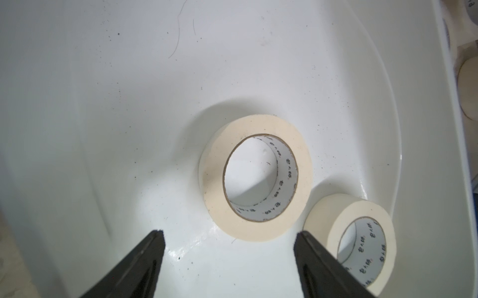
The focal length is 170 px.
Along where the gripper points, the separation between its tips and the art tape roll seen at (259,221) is 5 centimeters.
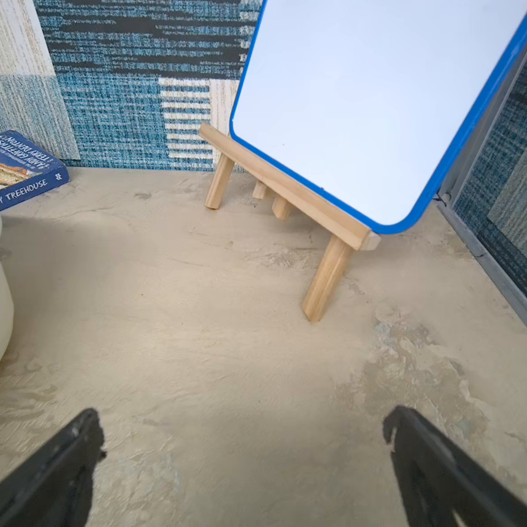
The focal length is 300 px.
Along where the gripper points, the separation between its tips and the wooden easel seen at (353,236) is 11 centimeters.
